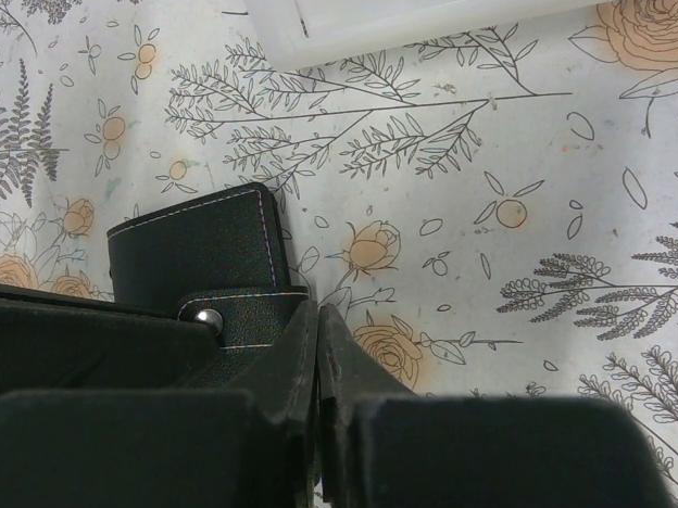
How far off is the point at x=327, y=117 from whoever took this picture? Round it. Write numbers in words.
Seventeen centimetres

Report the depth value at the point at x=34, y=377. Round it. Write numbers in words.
Eleven centimetres

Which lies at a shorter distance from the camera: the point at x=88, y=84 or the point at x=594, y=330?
The point at x=594, y=330

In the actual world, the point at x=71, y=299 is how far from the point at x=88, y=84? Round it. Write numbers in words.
Thirteen centimetres

